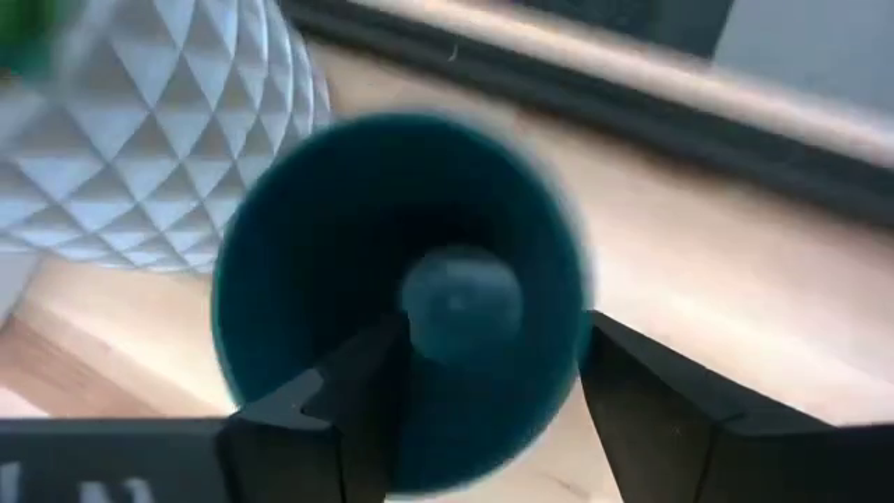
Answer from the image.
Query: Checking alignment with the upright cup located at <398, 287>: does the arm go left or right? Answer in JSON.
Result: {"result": "left"}
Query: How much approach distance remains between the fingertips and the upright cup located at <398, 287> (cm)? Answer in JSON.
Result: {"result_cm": 5.0}
